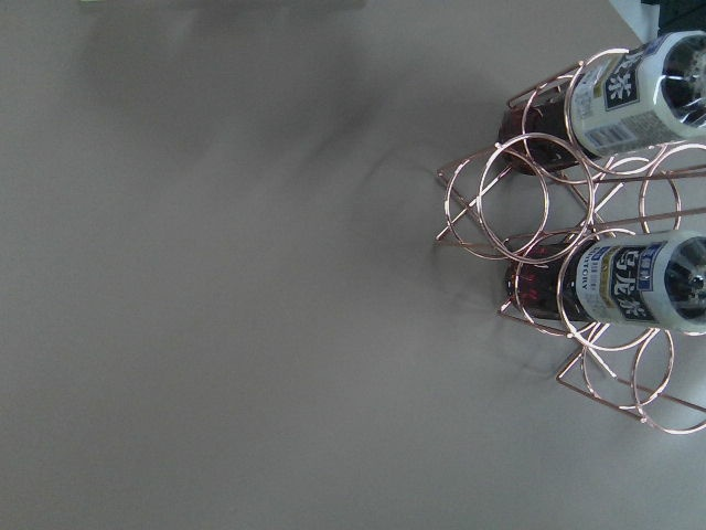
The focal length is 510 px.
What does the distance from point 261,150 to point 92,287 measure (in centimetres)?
16.7

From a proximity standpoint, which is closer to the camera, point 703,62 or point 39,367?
point 703,62

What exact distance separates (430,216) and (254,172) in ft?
0.502

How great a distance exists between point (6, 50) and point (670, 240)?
486mm

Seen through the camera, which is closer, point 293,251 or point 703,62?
point 703,62

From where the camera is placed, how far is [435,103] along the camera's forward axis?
0.443 m

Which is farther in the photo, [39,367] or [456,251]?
[456,251]

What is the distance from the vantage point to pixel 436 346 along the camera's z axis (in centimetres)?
44.4

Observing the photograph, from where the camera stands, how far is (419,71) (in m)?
0.441

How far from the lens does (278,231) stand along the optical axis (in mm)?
416

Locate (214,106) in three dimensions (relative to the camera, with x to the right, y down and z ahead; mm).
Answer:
(-110, -128, 406)

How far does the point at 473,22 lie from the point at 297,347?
32.0 cm

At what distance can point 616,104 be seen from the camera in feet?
1.140

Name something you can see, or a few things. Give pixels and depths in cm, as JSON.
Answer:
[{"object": "basket", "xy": [530, 187], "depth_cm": 46.2}]

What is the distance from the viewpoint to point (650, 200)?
486 millimetres

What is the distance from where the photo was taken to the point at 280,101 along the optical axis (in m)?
0.417

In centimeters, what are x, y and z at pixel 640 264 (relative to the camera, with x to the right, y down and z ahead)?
(19.0, -0.2, 33.9)

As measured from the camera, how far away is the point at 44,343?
0.382 m
